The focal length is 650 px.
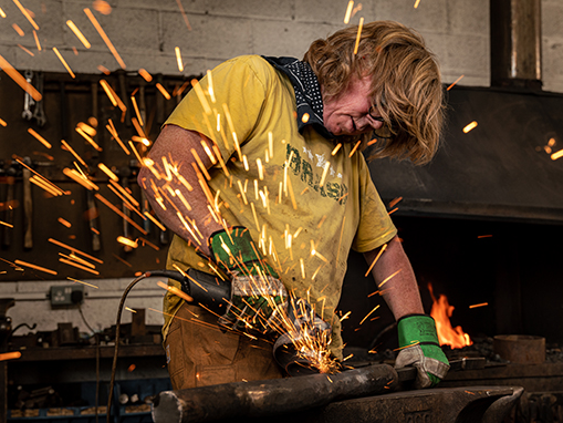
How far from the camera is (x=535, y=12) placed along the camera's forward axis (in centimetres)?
346

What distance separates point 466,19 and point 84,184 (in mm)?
2412

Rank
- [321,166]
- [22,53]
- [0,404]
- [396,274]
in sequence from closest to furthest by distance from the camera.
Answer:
[321,166], [396,274], [0,404], [22,53]

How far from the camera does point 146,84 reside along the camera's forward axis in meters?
3.39

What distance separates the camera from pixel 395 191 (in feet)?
8.89

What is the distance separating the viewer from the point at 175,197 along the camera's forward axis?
140cm

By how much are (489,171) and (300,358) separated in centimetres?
188

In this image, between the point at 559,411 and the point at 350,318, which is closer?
the point at 559,411

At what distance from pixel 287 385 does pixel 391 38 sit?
36.9 inches

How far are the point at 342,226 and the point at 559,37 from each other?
9.87ft

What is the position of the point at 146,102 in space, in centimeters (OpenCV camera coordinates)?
(-70, -57, 340)

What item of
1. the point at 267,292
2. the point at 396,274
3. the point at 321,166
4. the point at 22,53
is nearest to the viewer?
the point at 267,292

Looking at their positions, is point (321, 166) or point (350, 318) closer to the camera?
point (321, 166)

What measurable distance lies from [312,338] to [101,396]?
207cm

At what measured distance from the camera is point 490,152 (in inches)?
120

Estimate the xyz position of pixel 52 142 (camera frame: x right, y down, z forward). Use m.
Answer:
(-1.15, -0.35, 3.29)

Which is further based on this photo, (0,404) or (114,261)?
(114,261)

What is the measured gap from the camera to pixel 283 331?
4.48ft

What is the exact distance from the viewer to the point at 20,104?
328 cm

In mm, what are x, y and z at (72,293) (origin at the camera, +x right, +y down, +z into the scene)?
(-1026, 405, 3221)

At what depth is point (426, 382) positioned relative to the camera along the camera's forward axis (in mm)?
1681

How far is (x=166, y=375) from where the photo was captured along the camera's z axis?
123 inches

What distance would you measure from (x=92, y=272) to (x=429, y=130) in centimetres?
214
